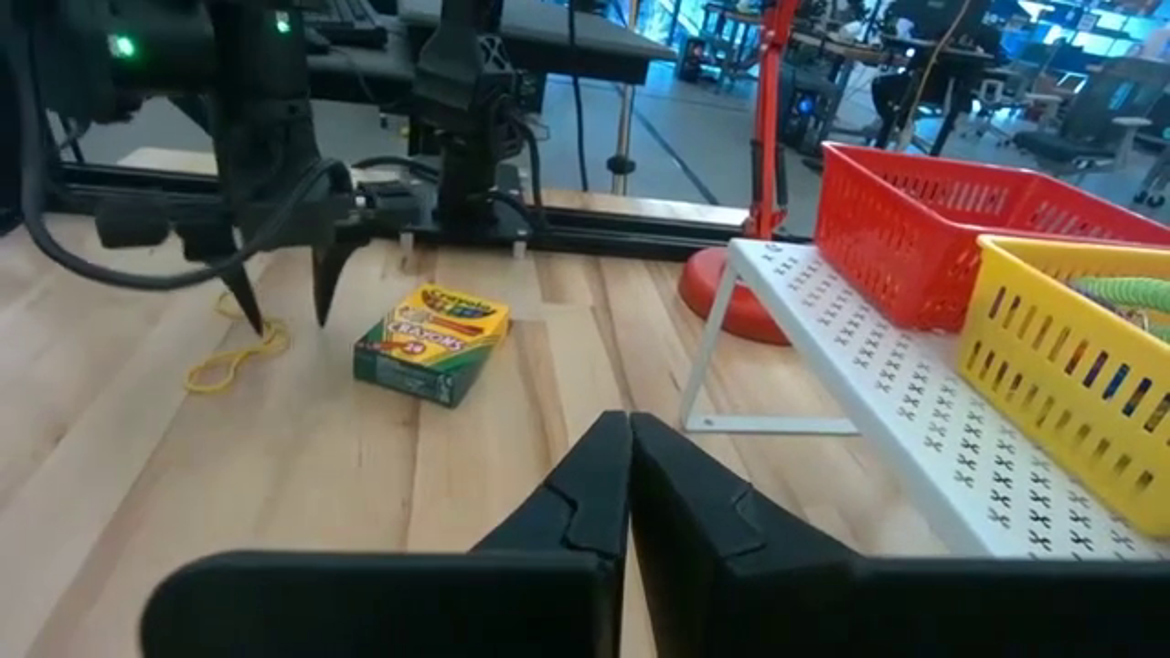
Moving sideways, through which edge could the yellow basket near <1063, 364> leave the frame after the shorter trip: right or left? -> right
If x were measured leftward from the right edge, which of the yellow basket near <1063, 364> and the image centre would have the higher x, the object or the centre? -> the centre
